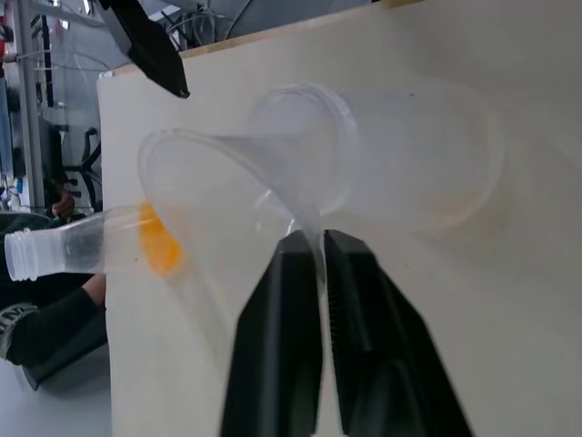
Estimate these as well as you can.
Prompt: Tell me how far into the scene the point at (159, 67) sits, measured from the camera.
(A) 6.7 in
(B) 4.5 in
Response: A

Prompt: I'd like the distance from the camera to the point at (28, 160).
(A) 72.5 in
(B) 42.0 in
Response: B

Prompt: Tell me the distance from the viewpoint to the point at (10, 237).
(A) 36.5 in
(B) 12.4 in
(C) 21.3 in
Response: B

Prompt: Tell me how far it is between the point at (28, 160) and the point at (32, 313).
(A) 5.3 in
(B) 2.8 in
(C) 19.5 in
(D) 10.2 in
Response: C

Prompt: What's the z-distance of the point at (49, 370) from the camera?
(A) 74.3 in
(B) 348.3 in
(C) 160.9 in
(D) 34.3 in
Response: D

Prompt: Please report the distance between the lens and the point at (39, 177).
(A) 42.9 in
(B) 83.7 in
Response: A

Prompt: The point at (20, 276) closer than 8 in to the lens?
(A) No
(B) Yes
Response: A

